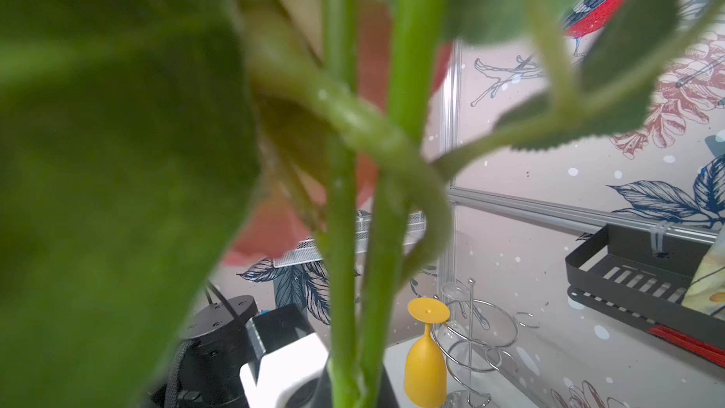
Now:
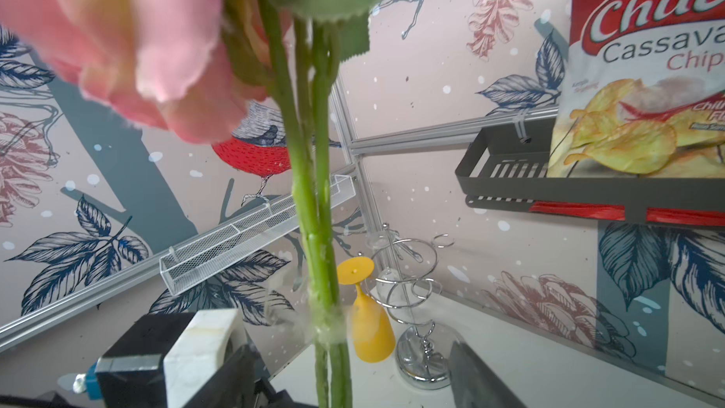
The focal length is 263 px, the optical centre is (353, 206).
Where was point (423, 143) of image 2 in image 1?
[529, 215]
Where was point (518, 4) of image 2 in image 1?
[689, 114]
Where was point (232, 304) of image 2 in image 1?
[305, 292]
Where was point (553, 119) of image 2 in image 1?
[706, 246]
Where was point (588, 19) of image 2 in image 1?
out of view
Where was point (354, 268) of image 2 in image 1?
[429, 308]
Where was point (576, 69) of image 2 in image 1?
out of view
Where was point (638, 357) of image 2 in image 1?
out of view
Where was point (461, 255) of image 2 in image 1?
[537, 341]
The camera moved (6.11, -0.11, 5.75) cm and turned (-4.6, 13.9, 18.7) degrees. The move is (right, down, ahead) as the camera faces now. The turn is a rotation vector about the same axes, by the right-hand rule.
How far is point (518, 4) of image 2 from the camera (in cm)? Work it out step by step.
In image 1: (689, 114)
Lens distortion: small, but non-square pixels can throw off triangulation
Depth by eye ≈ 40.6 cm
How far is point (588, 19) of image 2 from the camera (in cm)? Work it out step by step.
In image 1: out of view, so can't triangulate
Depth by eye ≈ 30.8 cm
